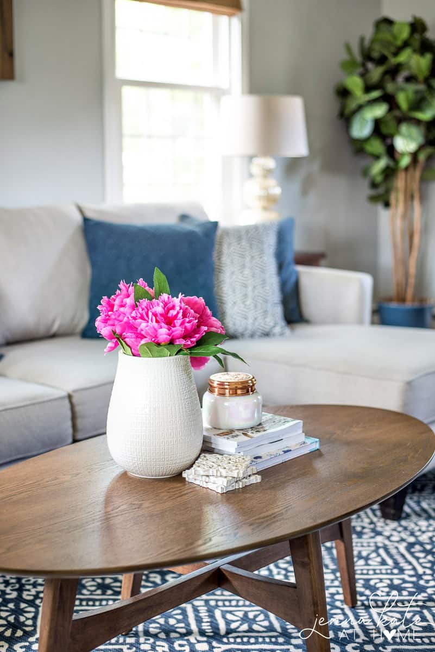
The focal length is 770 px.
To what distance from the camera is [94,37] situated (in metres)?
3.65

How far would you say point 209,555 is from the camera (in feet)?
3.65

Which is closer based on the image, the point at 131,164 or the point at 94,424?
the point at 94,424

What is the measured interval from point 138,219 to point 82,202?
2.50ft

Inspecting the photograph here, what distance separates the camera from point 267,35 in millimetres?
4344

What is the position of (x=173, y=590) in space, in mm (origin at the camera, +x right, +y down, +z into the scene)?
(-81, 485, 1406)

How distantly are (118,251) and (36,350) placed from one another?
45cm

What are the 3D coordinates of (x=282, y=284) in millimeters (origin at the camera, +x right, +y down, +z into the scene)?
(263, -167, 3131)

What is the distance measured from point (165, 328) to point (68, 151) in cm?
250

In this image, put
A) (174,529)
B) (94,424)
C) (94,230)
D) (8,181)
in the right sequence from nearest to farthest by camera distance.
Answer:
(174,529)
(94,424)
(94,230)
(8,181)

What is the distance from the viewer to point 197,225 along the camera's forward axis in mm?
2920

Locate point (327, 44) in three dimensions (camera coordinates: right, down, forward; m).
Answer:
(0.67, -1.72, 4.68)

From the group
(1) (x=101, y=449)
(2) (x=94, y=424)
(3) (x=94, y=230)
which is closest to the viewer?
(1) (x=101, y=449)

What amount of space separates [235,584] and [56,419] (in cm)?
84

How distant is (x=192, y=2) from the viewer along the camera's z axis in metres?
3.89

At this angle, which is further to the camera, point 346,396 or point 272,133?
point 272,133

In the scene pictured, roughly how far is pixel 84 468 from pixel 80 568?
17.0 inches

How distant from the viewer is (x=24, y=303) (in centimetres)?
270

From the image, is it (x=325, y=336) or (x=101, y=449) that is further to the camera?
(x=325, y=336)

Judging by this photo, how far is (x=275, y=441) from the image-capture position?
1.53 m

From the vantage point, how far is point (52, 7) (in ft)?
11.4

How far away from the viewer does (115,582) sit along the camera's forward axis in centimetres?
196

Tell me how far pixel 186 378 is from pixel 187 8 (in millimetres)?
3104
